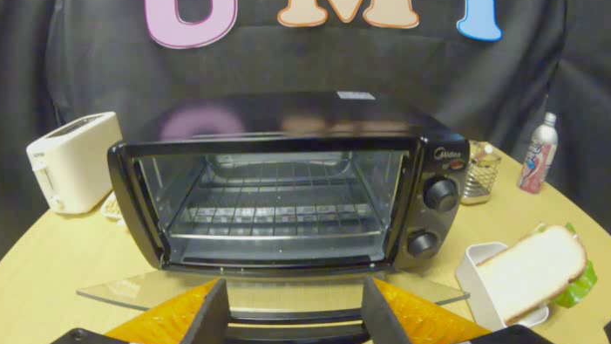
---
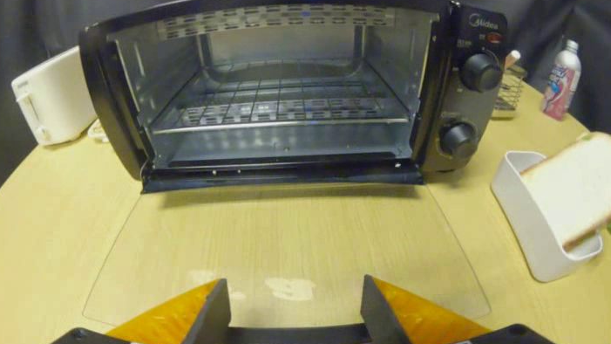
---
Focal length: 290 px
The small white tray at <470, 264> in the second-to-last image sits 11 inches from the camera.
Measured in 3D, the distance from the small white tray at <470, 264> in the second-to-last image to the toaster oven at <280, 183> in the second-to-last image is 11 inches.
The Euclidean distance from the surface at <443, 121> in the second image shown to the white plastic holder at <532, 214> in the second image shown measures 5 inches.
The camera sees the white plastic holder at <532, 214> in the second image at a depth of 7 inches.
